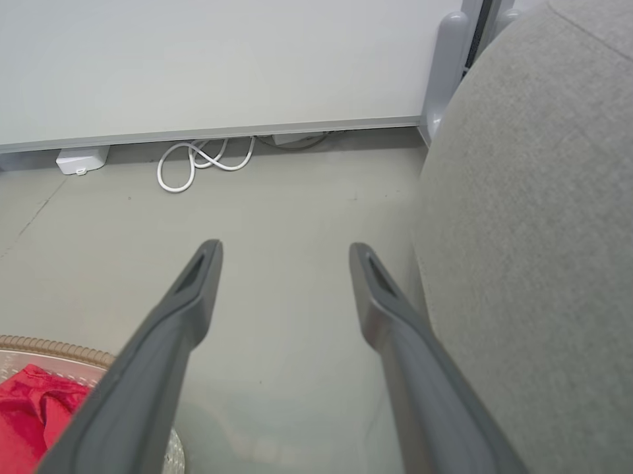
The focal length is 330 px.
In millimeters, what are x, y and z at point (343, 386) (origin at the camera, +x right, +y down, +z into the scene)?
(30, 170, 370)

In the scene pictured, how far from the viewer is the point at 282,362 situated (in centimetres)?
38.7

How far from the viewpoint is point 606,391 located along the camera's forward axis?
4.49 inches

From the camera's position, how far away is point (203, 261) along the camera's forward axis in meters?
0.092

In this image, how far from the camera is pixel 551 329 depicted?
0.142 m

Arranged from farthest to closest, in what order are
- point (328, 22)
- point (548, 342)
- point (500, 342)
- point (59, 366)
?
point (328, 22) > point (59, 366) > point (500, 342) > point (548, 342)

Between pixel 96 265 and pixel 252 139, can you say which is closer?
pixel 96 265

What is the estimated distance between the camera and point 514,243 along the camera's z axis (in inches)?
6.70

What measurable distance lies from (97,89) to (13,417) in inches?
20.28

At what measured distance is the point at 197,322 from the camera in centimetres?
8.1

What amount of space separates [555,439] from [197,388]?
346 mm

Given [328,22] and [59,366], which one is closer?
[59,366]

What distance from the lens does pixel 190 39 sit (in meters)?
0.473

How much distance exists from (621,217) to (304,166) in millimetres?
544

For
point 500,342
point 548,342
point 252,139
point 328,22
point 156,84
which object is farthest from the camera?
point 252,139

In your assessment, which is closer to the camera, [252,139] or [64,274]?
[64,274]

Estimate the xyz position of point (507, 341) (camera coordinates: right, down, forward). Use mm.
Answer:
(97, 53, 171)

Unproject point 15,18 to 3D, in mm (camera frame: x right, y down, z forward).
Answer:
(-460, -337, 429)

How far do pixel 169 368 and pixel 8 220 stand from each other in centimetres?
75.0

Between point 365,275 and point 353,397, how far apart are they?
1.052ft

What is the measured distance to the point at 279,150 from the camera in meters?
0.668

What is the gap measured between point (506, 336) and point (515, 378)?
20mm

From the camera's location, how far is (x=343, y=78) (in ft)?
1.744
